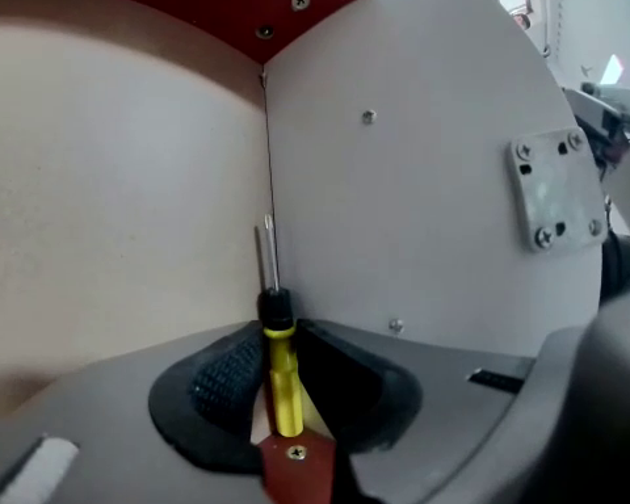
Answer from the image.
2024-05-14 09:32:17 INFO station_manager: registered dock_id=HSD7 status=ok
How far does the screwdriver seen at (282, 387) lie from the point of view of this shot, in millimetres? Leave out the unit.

109

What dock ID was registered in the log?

HSD7

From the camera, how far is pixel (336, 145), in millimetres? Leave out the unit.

90

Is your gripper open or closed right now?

It's open.

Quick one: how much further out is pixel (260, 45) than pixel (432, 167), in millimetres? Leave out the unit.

21

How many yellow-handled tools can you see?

There is one yellow-handled tool.

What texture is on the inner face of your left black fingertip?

A bumpy, grid-like texture

